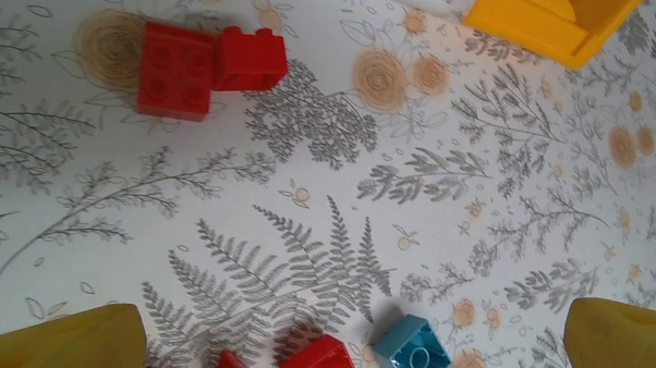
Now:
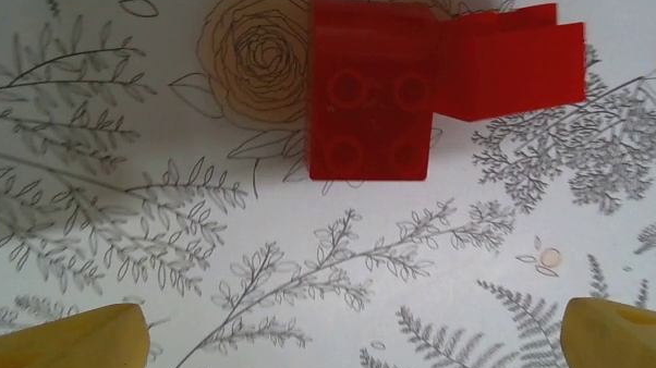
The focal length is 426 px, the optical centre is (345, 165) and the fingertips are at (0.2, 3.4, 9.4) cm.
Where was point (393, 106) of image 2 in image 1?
[188, 68]
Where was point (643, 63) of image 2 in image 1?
[342, 85]
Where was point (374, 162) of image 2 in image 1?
[176, 97]
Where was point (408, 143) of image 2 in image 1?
[195, 85]
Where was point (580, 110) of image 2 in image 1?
[309, 105]
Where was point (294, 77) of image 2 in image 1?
[134, 63]
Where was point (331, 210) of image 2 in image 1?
[153, 145]
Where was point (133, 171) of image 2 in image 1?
[14, 102]
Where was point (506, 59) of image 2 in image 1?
[243, 46]
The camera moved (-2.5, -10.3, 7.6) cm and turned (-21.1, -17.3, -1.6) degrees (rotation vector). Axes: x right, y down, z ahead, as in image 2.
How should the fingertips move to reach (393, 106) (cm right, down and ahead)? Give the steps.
Same point in image 1: (188, 68)
Lens distortion: small
With the camera's turn undone = (188, 68) rotated by (21.1, 17.3, 1.6) degrees = (316, -112)
Shift in y = -112 - 106 = -218 px
Pixels from centre = -112 - 165 = -277 px
Depth = (focal length * move down - pixels from centre * move ahead) / shift = (426 * (-10.3) - (-277) * 7.6) / (-218) = (-4387.8 - (-2105.2)) / (-218) = -2282.6 / (-218) = 10.5 cm
Right of the camera = (x - centre x) * depth / focal length = (393 - 345) * 10.5 / 426 = 1.2 cm
Down from the camera = (y - centre y) * depth / focal length = (106 - 165) * 10.5 / 426 = -1.5 cm
Offset = (right, down, depth) - fingertips = (1.2, -1.5, 10.5) - (0.2, 3.4, 9.4) = (1.0, -4.9, 1.1) cm
Between the fingers? no
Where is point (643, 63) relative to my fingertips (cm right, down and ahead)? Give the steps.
Same point in image 1: (342, 85)
Lens distortion: small
With the camera's turn undone = (342, 85) rotated by (21.1, 17.3, 1.6) degrees = (492, -107)
Shift in y = -107 - 63 = -170 px
Pixels from centre = -107 - 165 = -272 px
Depth = (focal length * move down - pixels from centre * move ahead) / shift = (426 * (-10.3) - (-272) * 7.6) / (-170) = (-4387.8 - (-2067.2)) / (-170) = -2320.6 / (-170) = 13.7 cm
Right of the camera = (x - centre x) * depth / focal length = (643 - 345) * 13.7 / 426 = 9.6 cm
Down from the camera = (y - centre y) * depth / focal length = (63 - 165) * 13.7 / 426 = -3.3 cm
Offset = (right, down, depth) - fingertips = (9.6, -3.3, 13.7) - (0.2, 3.4, 9.4) = (9.4, -6.7, 4.3) cm
Between the fingers? no
